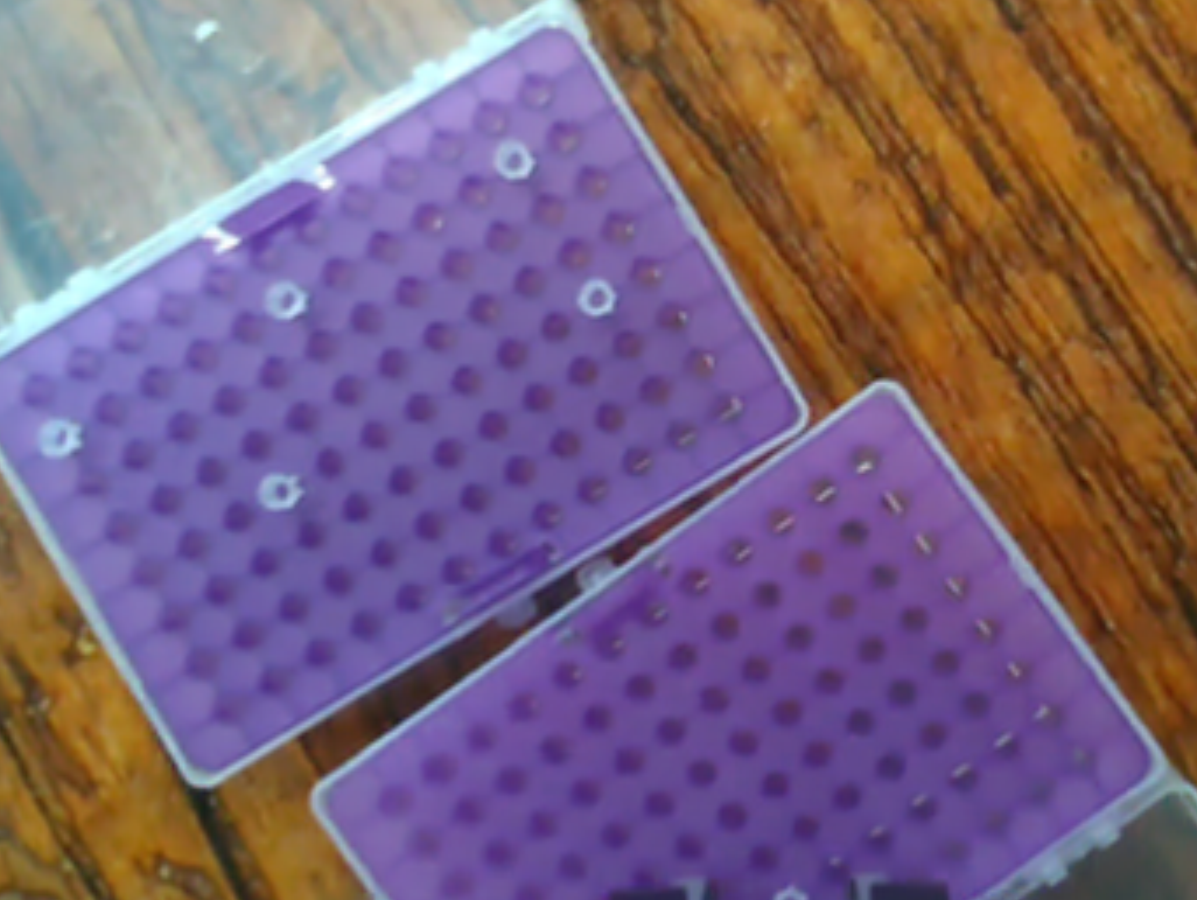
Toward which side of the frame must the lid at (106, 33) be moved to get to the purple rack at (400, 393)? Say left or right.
right
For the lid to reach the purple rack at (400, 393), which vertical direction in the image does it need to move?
down
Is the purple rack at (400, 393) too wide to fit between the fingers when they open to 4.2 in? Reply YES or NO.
NO
